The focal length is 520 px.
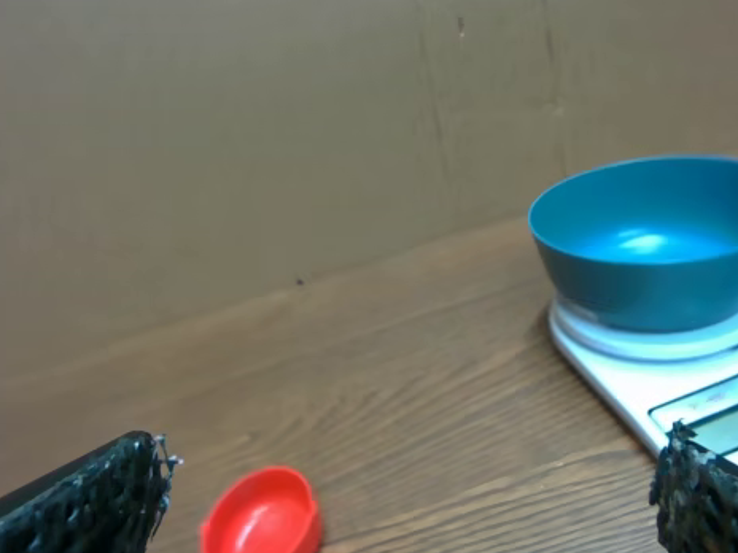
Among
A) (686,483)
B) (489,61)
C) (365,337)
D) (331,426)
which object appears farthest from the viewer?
(489,61)

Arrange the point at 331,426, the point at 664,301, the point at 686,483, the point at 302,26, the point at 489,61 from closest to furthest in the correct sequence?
the point at 686,483, the point at 664,301, the point at 331,426, the point at 302,26, the point at 489,61

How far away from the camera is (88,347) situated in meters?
0.616

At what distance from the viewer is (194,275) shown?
1.984ft

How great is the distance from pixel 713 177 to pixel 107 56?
1.774ft

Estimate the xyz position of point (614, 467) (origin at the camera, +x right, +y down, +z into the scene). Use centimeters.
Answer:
(13.9, 10.8, 27.9)

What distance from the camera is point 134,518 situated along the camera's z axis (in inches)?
3.57

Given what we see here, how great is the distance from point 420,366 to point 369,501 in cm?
12.8

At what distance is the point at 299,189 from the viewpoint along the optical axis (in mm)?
583

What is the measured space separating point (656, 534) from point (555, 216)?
0.229m

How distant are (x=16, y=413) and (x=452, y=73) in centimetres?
56.2

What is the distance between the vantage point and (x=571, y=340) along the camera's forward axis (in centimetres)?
35.0

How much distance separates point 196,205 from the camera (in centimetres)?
57.5

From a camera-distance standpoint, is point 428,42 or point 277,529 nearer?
point 277,529

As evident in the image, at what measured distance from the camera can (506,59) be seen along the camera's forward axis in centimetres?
55.7

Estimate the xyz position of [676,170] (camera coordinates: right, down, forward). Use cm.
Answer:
(23.6, -8.1, 37.6)

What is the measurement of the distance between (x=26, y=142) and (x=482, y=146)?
469 mm

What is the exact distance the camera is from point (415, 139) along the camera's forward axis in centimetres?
57.7

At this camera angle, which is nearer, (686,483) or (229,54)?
(686,483)

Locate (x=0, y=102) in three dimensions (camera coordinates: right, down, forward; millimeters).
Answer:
(-344, -164, 516)

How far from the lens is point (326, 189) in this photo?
1.925ft

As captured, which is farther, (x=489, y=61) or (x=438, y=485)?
(x=489, y=61)

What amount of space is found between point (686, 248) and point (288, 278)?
1.372 feet
